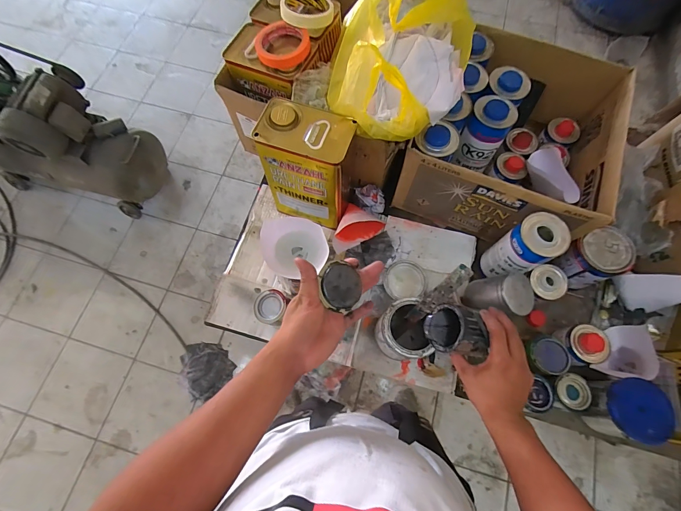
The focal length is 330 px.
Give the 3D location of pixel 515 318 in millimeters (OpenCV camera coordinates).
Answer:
(374, 135, 708)

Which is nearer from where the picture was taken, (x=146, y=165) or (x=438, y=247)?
(x=438, y=247)

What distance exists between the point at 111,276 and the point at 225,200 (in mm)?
582

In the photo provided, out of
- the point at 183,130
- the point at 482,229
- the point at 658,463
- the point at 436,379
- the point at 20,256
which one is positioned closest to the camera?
the point at 436,379

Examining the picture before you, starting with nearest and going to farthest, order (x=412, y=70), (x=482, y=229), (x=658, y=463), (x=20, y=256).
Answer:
(x=412, y=70) < (x=482, y=229) < (x=658, y=463) < (x=20, y=256)

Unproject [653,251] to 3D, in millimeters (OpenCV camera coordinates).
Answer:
(635, -8, 670)

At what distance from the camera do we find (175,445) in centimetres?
32.9

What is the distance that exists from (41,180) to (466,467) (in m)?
2.17

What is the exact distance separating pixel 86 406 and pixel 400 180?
4.622 feet

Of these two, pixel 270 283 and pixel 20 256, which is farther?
pixel 20 256

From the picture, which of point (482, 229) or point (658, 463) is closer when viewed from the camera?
point (482, 229)

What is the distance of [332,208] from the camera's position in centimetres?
69.2

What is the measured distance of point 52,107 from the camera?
40.53 inches

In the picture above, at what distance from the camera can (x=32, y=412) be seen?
1.22 metres

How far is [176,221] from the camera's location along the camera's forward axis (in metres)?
1.49

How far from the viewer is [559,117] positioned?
775 mm

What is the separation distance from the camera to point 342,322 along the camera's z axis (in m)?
0.44

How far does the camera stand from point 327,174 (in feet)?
1.91

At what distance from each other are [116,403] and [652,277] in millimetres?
1658

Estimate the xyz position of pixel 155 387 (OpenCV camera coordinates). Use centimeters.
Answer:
(-71.0, 50.5, 126.7)

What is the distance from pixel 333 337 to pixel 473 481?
46.70 inches

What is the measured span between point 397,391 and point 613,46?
7.396ft

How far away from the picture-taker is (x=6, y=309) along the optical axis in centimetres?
132.0
